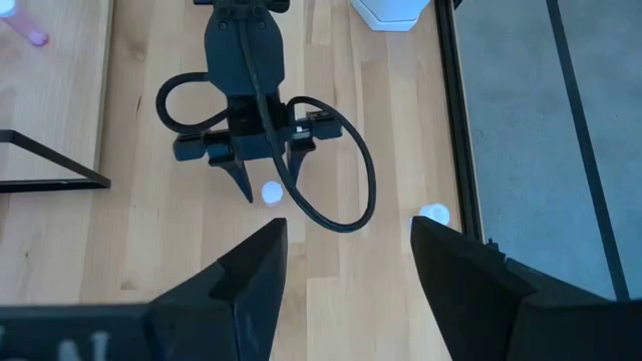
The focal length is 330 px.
Question: Which edge of the image, left or right, should be trimmed inward to remove the round white cap at (273, 191) while keeping the black frame rail at (94, 181)?
Answer: right

Question: Project the centers of the round white cap at (273, 191) and the black frame rail at (94, 181) onto the image's horizontal axis. Which end of the resulting interval, right or left, comes from the round white cap at (273, 191)?
Answer: right

